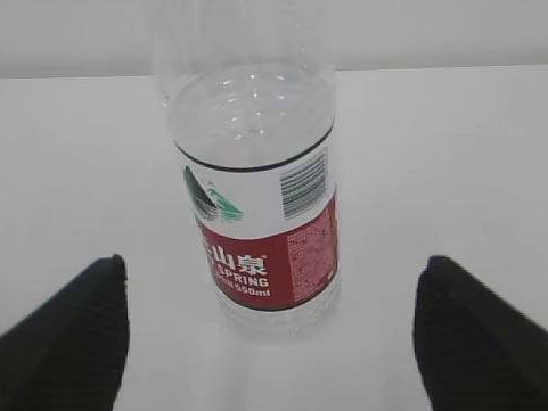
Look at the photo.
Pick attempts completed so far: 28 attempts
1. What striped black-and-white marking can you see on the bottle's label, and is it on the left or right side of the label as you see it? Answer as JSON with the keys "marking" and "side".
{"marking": "barcode", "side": "right"}
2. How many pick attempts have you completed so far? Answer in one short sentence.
I have completed 28 pick attempts so far.
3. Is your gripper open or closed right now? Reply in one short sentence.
My gripper is open, with a wide gap between its two dark fingers.
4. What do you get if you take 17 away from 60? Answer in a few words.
It is 43.
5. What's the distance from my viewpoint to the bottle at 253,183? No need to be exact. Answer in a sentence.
In this image, the depth of the bottle at 253,183 is roughly 0.19 m.
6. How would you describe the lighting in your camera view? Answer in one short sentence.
The scene is brightly and evenly lit, with a pale, washed-out background.
